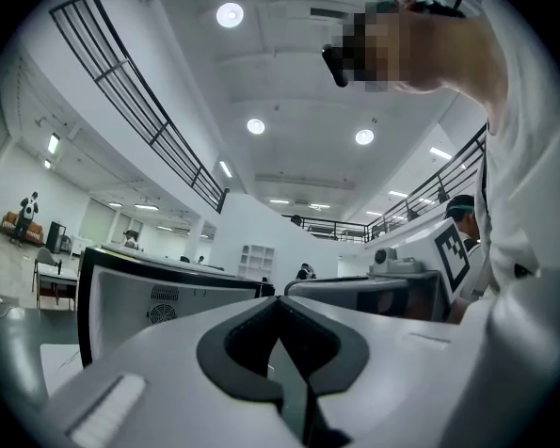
Check the photo: how much farther is the spot at (x=228, y=110) than the spot at (x=178, y=283)? Answer in m. Number only.
=> 3.65
The spot at (x=185, y=126) is how far from the camera? Answer in m. Number only.
=> 2.70
how far is the spot at (x=303, y=119) from the spot at (x=178, y=283) in real life
Answer in m. Number only.
=> 5.29
How far away from the viewer does the spot at (x=303, y=119) sit? Answer in m. Number only.
=> 4.02
What distance is the spot at (x=247, y=104) from the camera at? Answer in m. Number only.
=> 3.74
Estimate the distance that separates the spot at (x=166, y=250) and the spot at (x=185, y=126). Answer in m. Number only.
=> 6.06
Estimate the distance that separates the spot at (x=228, y=110) and the spot at (x=354, y=192). Answer in m. Number only.
=> 6.70
For this image, determine the depth of the spot at (x=166, y=250). Answer in m. Number only.
=> 5.95
